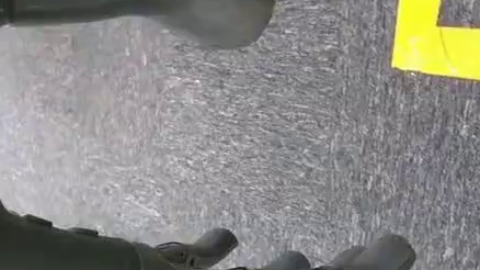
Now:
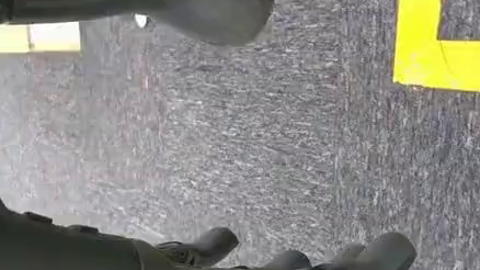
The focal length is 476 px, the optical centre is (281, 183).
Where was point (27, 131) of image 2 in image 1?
[24, 104]
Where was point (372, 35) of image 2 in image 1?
[372, 19]
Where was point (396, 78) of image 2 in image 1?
[394, 63]
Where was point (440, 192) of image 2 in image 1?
[433, 179]
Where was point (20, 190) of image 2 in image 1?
[16, 164]
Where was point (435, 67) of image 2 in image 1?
[434, 53]
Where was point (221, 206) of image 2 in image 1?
[217, 186]
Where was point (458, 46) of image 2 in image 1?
[458, 33]
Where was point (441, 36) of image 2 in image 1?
[441, 22]
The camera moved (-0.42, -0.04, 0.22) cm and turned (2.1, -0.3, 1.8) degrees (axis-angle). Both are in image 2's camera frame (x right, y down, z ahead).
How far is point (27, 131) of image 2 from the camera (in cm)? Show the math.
In image 1: (24, 104)
Lens distortion: small
Without the rotation = (24, 104) rotated by (-2.1, 0.3, -1.8) degrees = (26, 130)
Parallax in x = 26 - 27 = -1 px, too small to triangulate
Depth ≈ 168.4 cm
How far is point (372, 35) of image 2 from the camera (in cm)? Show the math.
In image 1: (372, 19)
Lens distortion: small
Without the rotation = (372, 19) rotated by (-2.1, 0.3, -1.8) degrees = (369, 35)
Parallax in x = 369 - 372 = -3 px, too small to triangulate
Depth ≈ 65.2 cm
